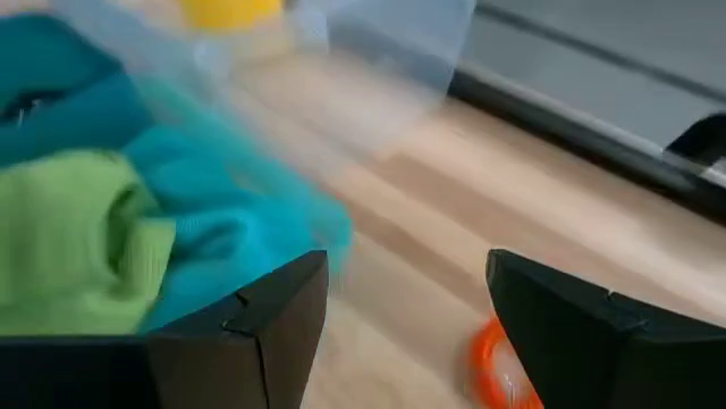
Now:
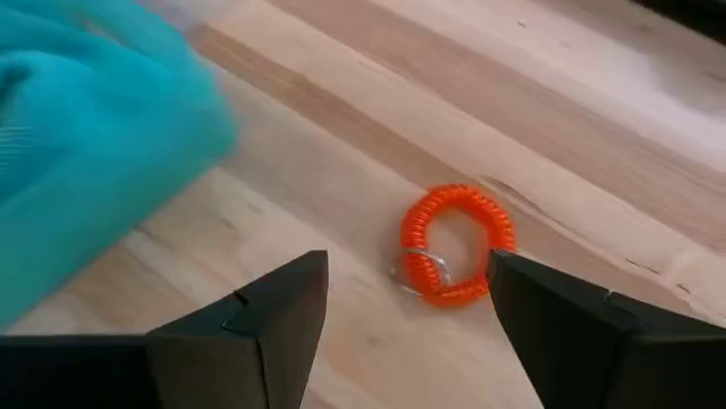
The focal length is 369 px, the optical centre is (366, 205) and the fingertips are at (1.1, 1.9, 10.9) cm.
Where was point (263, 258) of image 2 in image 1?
[357, 370]
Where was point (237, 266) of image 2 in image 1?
[337, 378]
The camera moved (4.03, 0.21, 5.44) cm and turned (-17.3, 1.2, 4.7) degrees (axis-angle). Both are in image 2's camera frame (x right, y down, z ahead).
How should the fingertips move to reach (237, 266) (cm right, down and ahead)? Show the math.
Same point in image 1: (337, 378)
Lens distortion: small
With the camera's turn undone = (337, 378) rotated by (17.3, -1.2, -4.7) degrees = (341, 258)
Parallax in x = 341 − 237 = 104 px
Pixels from centre = 341 − 366 = -25 px
Depth = (focal length × move right − pixels from centre × move ahead) / parallax = (369 × 4.03 − (-25) × 5.44) / 104 = (1487.07 − (-136)) / 104 = 1623.07 / 104 = 15.6 cm
Right of the camera = (x − centre x) × depth / focal length = (237 − 366) × 15.6 / 369 = -5.5 cm
Down from the camera = (y − centre y) × depth / focal length = (266 − 205) × 15.6 / 369 = 2.6 cm
From the fingertips = (right, down, depth) − fingertips = (-5.5, 2.6, 15.6) − (1.1, 1.9, 10.9) = (-6.6, 0.7, 4.7) cm
Would closing now pinch that exact spot? no
